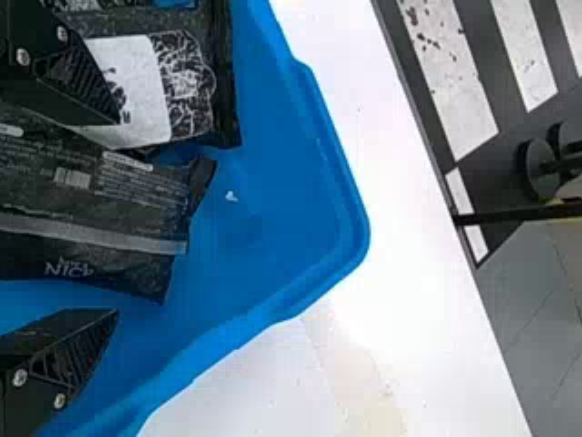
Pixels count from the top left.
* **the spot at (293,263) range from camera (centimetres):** 23
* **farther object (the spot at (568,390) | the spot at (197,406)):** spot at (568,390)
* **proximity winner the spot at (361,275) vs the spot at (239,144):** spot at (239,144)
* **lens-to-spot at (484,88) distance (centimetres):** 193
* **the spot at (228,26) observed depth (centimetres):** 23
